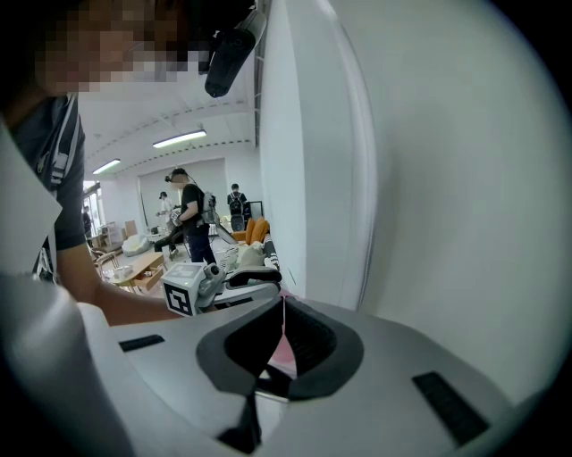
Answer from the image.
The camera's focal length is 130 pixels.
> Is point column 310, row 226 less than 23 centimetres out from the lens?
No
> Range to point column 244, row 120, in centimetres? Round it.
Approximately 224 centimetres.
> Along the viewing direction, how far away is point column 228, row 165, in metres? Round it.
Maybe 3.31 metres.
